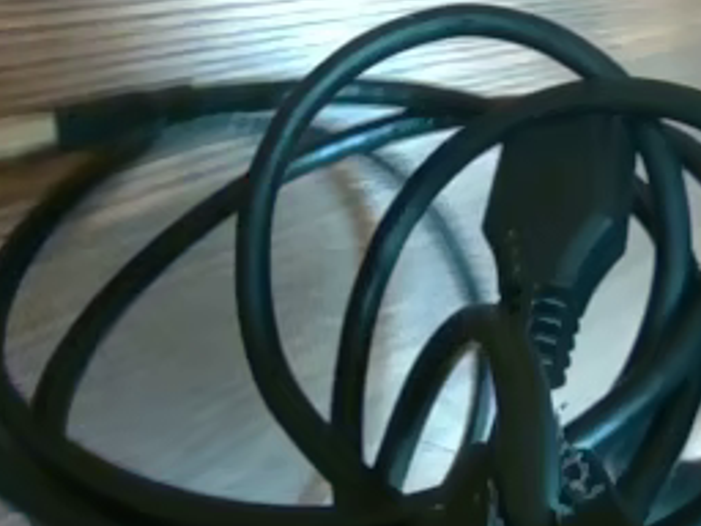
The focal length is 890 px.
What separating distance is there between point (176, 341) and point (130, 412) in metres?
0.02

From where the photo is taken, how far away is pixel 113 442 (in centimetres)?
19.0

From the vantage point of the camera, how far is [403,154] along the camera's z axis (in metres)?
0.24

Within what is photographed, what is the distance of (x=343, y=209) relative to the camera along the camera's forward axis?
0.749 feet

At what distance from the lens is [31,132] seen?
172 millimetres

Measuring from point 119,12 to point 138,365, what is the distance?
2.75 inches

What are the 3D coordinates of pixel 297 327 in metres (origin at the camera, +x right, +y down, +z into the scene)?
(-0.012, 0.015, 0.221)

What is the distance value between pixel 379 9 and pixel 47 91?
0.09 m

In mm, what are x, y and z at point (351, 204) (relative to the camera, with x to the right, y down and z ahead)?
(1, -15, 229)

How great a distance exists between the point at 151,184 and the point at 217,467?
64 mm

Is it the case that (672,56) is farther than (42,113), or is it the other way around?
(672,56)

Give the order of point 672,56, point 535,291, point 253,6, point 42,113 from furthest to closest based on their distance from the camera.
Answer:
point 672,56, point 253,6, point 42,113, point 535,291

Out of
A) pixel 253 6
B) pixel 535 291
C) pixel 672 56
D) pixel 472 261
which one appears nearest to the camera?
pixel 535 291

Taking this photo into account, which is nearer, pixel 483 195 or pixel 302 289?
pixel 302 289

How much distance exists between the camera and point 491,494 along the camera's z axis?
81 millimetres

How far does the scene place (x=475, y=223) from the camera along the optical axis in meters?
0.27

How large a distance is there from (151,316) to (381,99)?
2.91 inches

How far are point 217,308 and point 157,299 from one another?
1.5 centimetres

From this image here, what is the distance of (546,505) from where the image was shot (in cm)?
8.0

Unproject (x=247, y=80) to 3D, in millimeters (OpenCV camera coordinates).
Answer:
(-22, -41, 204)

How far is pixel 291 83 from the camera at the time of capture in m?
0.21

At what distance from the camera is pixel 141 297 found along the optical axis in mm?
191
